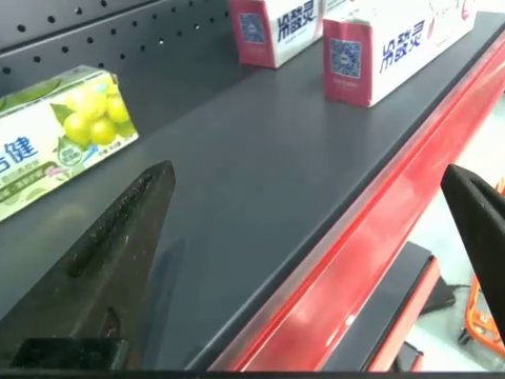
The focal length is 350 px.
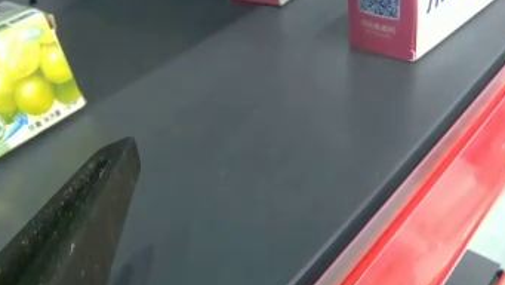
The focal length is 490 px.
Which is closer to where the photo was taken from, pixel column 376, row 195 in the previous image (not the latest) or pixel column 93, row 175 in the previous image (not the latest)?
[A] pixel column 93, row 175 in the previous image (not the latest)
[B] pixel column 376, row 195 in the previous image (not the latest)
B
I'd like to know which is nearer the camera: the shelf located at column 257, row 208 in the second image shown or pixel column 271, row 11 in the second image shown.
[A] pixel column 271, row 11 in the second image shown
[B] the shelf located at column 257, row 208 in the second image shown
B
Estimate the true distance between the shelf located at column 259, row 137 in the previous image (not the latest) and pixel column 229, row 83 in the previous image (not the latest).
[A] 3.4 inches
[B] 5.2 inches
A
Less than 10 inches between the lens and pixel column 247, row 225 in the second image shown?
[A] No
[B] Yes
B
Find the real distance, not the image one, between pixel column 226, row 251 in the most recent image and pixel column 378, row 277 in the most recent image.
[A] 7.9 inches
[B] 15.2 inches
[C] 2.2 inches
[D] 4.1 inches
C
